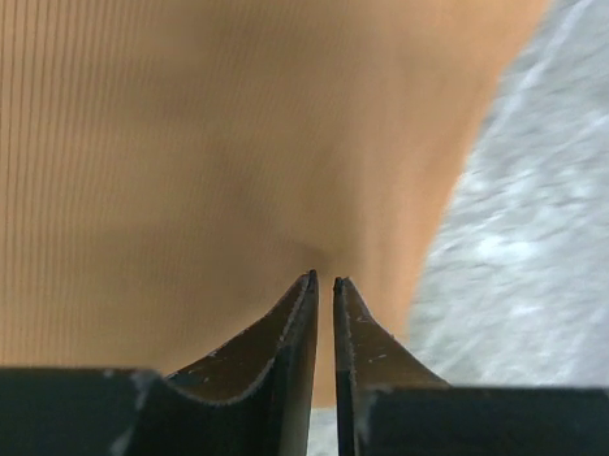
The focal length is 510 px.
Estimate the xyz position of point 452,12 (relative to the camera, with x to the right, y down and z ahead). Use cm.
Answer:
(4.8, -7.1, 16.2)

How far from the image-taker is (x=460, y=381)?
11.68 inches

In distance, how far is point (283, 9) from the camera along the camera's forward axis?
132mm

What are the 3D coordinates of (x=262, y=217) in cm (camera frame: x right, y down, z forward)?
(-1.2, -0.3, 15.6)

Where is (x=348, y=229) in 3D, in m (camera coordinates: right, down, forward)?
(0.015, 0.000, 0.170)

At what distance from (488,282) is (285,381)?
0.693 ft

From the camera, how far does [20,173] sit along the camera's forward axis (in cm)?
12.0

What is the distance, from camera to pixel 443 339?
0.874 ft

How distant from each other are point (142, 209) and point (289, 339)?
63 millimetres

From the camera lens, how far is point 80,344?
14.5 centimetres

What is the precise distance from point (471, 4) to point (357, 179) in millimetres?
71

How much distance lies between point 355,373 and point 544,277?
253mm

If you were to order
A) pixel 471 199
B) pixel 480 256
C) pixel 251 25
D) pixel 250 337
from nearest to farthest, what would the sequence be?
pixel 250 337 < pixel 251 25 < pixel 471 199 < pixel 480 256

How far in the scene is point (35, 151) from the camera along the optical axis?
119 mm

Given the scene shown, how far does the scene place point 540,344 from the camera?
330mm

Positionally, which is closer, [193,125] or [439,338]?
[193,125]

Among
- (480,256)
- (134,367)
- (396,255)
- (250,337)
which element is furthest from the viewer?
(480,256)

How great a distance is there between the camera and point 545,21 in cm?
20.0

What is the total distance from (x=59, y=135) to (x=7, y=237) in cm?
2.7

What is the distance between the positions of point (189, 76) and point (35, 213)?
0.049 meters

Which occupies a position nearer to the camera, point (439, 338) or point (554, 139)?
point (554, 139)

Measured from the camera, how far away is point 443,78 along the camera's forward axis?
0.562ft

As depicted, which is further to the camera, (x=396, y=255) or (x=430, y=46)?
(x=396, y=255)
